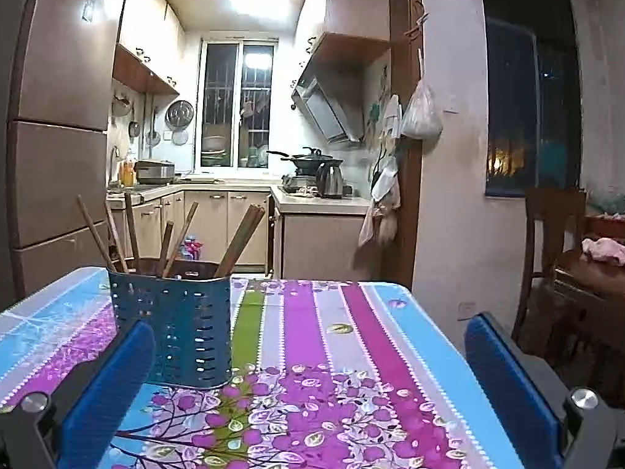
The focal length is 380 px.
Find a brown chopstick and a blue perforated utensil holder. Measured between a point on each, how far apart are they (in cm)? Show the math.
Brown chopstick: pixel (254, 210), depth ≈ 40.3 cm
Blue perforated utensil holder: pixel (186, 313), depth ≈ 39.2 cm
Gap across the image ≈ 13.7 cm
Depth gap = 40.3 − 39.2 = 1.1 cm
Total distance = √(gap across the image² + depth gap²) = √(13.7² + 1.1²) = 13.7 cm
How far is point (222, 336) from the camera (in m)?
0.42
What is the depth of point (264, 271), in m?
3.37
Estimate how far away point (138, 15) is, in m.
2.02
